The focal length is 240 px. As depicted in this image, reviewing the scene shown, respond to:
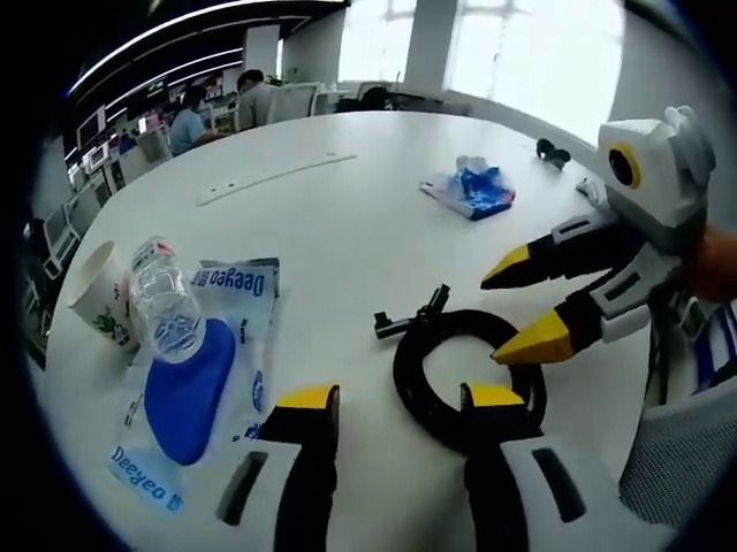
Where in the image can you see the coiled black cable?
[466,368]

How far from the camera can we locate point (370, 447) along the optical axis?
4.57 inches

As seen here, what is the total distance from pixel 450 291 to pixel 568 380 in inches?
5.15

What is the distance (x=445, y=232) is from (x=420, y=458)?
0.221 metres

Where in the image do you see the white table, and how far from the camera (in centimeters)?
(334, 219), 26.1 centimeters

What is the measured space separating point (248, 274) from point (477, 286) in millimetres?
194

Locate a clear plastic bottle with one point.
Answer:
(164, 313)

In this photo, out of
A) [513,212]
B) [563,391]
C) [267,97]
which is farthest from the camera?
[267,97]

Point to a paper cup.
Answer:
(98, 293)

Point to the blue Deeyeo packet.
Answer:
[196,385]

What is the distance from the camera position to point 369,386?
0.467 ft

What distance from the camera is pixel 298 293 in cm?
18.6

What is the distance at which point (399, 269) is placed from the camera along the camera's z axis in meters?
0.215

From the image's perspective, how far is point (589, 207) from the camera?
0.455 metres

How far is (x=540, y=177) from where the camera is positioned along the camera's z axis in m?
0.516

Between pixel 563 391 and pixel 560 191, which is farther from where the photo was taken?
pixel 560 191

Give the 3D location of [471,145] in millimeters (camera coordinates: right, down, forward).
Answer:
(231, -404, 603)

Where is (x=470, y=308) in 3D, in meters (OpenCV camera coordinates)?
(0.064, 0.021, 0.194)

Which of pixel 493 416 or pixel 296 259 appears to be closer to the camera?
pixel 493 416

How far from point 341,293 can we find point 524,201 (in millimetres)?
360

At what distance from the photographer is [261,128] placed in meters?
0.643

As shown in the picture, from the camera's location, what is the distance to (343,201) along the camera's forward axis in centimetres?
28.8

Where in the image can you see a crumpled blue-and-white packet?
[470, 190]
